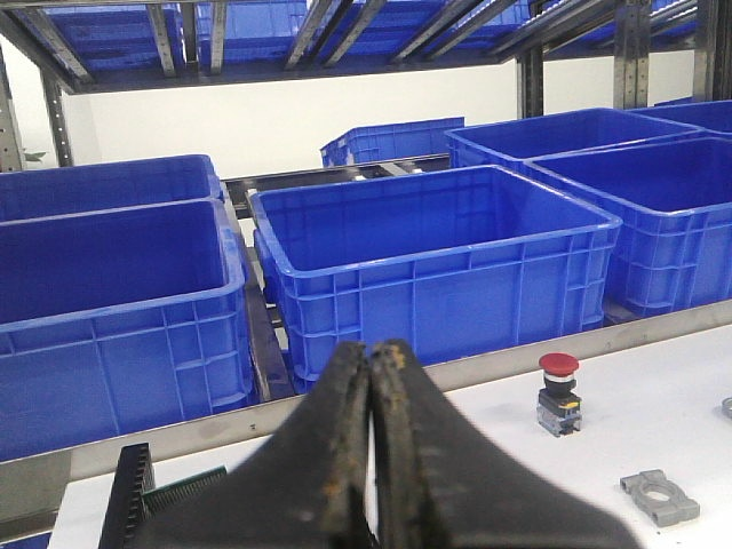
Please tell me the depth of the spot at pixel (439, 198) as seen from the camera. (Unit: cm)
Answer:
about 94.8 centimetres
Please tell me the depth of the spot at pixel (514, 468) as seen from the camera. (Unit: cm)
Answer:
about 7.1 centimetres
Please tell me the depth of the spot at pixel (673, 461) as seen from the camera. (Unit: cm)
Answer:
about 52.8 centimetres
